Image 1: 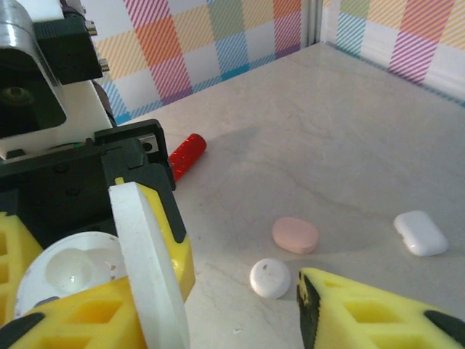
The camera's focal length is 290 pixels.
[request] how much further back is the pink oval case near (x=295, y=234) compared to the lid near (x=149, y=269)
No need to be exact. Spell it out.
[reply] Three hundred two millimetres
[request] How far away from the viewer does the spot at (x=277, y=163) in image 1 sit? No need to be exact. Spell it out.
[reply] Four hundred ninety-seven millimetres
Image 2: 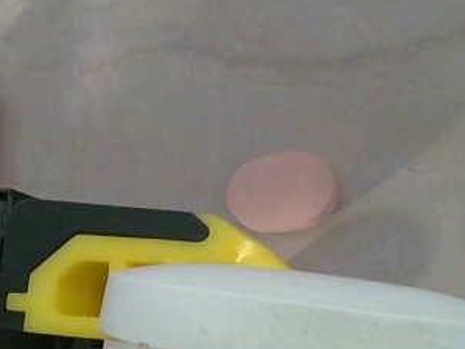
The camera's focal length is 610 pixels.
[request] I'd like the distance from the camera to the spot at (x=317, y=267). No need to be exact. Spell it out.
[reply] Three hundred thirty-six millimetres
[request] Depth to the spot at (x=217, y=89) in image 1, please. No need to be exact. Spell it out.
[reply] Six hundred ninety-three millimetres
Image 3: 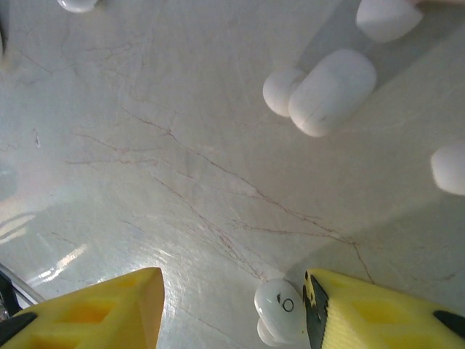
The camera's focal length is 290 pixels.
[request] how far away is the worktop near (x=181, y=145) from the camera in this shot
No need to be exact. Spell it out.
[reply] One hundred twelve millimetres
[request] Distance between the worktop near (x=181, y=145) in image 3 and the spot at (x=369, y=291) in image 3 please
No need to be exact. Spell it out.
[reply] Seventy-nine millimetres
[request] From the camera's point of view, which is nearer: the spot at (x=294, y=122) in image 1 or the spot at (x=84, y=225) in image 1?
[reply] The spot at (x=84, y=225) in image 1
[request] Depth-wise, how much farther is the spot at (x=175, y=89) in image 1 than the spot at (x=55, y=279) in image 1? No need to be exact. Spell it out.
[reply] Six hundred thirty-seven millimetres
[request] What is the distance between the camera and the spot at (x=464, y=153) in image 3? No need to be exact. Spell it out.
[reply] Sixty-three millimetres
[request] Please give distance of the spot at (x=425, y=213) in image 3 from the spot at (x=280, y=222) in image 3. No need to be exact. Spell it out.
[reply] Forty-two millimetres
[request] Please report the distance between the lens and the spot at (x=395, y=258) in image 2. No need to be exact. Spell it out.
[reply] Three hundred twenty-five millimetres
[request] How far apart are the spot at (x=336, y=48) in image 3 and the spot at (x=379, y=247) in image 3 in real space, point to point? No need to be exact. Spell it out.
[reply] Fifty-six millimetres
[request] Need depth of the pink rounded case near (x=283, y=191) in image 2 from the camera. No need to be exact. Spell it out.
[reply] Three hundred twenty-nine millimetres
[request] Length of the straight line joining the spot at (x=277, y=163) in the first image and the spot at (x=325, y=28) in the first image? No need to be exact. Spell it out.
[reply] Four hundred ninety-seven millimetres
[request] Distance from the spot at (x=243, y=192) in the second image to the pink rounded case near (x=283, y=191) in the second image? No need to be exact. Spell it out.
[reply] Twenty-three millimetres
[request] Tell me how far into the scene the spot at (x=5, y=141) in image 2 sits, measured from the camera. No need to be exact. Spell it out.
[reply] Four hundred thirty-four millimetres
